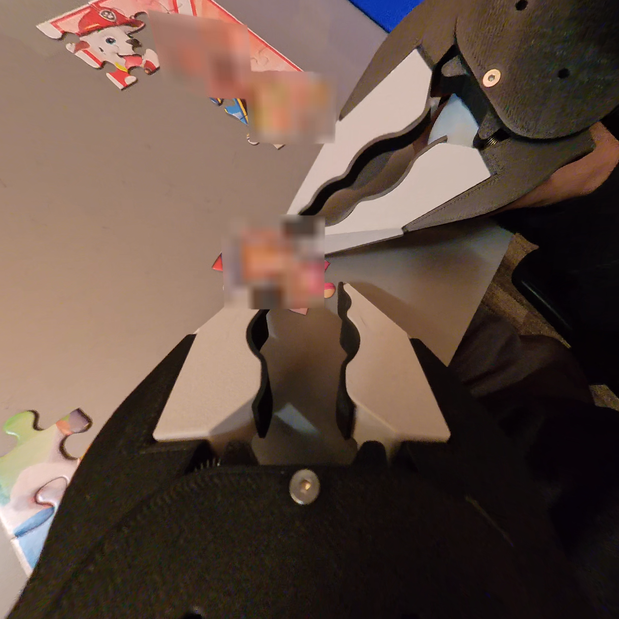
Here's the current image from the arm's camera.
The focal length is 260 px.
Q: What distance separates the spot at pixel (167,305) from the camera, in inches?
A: 5.6in
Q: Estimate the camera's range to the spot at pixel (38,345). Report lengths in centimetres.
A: 12.5cm
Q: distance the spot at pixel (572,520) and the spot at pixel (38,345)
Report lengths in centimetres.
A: 28.4cm
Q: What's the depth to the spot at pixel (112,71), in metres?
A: 0.172m
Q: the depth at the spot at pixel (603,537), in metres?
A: 0.126m
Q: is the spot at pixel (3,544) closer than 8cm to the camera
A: no
